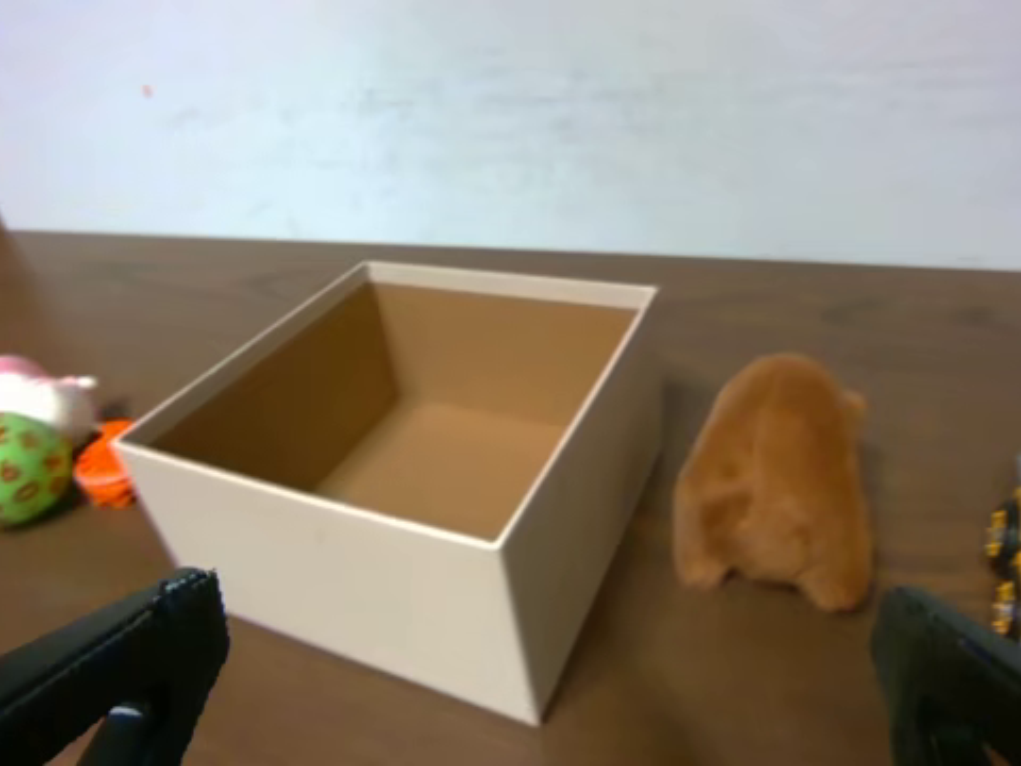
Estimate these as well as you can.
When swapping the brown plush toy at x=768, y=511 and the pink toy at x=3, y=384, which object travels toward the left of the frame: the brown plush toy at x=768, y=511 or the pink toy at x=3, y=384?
the brown plush toy
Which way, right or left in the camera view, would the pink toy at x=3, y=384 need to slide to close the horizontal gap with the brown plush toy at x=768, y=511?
right
